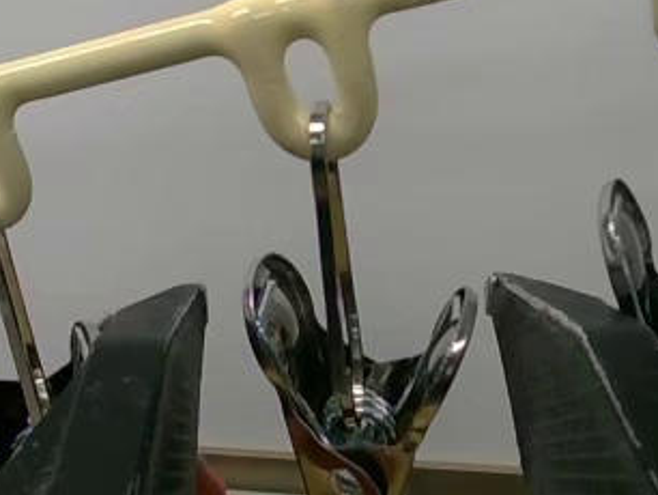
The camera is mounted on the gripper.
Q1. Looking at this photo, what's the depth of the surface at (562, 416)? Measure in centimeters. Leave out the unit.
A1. 8.4

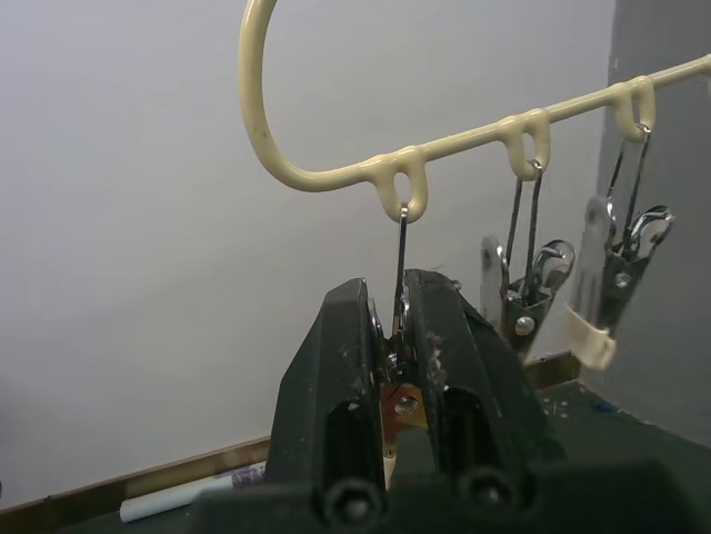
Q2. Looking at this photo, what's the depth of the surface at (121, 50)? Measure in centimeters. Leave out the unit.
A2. 65.7

